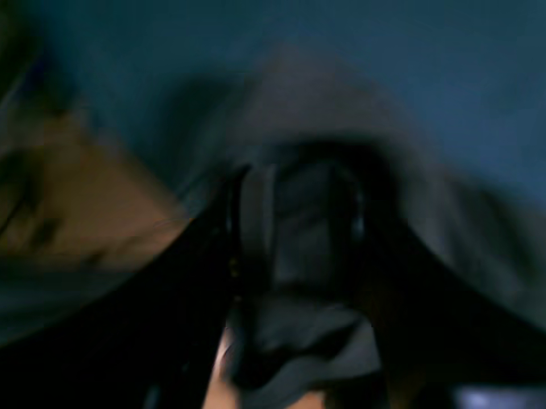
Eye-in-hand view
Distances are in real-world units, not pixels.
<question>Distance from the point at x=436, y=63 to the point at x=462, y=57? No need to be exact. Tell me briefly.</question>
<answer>Roughly 2 cm in a straight line.</answer>
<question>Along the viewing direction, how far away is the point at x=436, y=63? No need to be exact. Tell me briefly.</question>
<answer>Around 22 cm.</answer>
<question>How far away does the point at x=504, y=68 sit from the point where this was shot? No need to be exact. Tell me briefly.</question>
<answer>Depth: 21 cm.</answer>
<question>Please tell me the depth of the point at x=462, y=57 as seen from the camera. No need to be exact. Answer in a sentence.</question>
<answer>The camera is 22 cm from the point at x=462, y=57.</answer>
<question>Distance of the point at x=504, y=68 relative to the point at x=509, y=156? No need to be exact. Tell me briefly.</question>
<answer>7 cm</answer>
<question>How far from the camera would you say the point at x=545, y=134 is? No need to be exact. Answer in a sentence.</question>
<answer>Its depth is about 20 cm.</answer>
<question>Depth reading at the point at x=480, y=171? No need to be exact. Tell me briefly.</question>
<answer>Maybe 20 cm.</answer>
